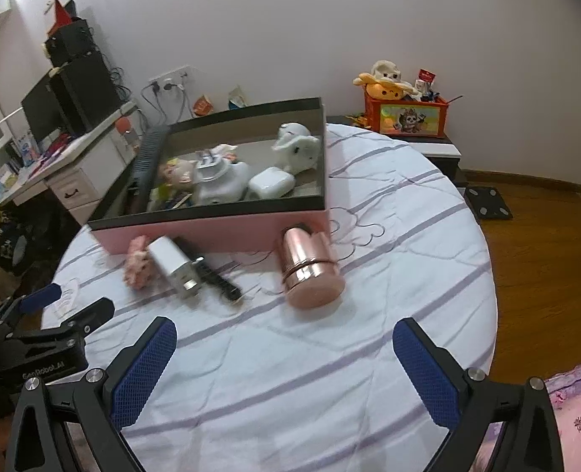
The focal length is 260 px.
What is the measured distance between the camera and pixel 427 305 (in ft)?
0.571

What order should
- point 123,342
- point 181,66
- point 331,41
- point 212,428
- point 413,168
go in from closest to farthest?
point 212,428 → point 123,342 → point 413,168 → point 331,41 → point 181,66

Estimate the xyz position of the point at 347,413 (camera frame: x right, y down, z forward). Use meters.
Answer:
(0.037, 0.112, 0.134)

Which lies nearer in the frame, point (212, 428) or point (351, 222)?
point (212, 428)

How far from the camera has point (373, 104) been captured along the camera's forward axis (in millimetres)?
855

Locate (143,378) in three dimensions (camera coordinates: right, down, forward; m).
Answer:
(-0.052, 0.050, 0.071)

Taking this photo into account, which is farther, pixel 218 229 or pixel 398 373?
pixel 218 229

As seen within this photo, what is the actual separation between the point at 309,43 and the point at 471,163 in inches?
42.72

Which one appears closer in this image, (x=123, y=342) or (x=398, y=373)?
(x=398, y=373)

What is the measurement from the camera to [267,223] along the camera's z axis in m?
0.211

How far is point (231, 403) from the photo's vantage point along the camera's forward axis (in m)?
0.149

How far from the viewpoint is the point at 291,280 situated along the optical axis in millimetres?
178

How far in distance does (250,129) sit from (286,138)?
0.451 ft

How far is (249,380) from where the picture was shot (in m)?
0.160

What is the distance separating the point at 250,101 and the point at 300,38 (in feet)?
1.262

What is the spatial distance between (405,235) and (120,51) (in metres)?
1.472

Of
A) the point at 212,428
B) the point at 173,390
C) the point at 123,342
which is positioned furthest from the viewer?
the point at 123,342

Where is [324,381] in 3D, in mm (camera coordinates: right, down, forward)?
(23, 96, 153)

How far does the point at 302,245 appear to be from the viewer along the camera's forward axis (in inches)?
7.38

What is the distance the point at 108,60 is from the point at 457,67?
5.584 ft

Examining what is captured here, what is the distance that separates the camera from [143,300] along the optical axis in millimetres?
223

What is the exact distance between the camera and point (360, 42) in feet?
2.780

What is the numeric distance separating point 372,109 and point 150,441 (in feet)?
3.540
